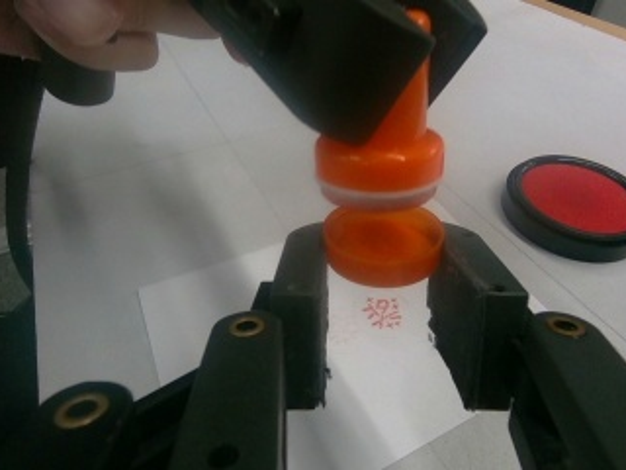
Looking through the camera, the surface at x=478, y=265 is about 74 millimeters away.
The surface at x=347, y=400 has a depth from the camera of 145 millimeters.
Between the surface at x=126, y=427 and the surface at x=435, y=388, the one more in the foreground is the surface at x=126, y=427.
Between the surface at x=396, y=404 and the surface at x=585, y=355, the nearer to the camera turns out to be the surface at x=585, y=355.
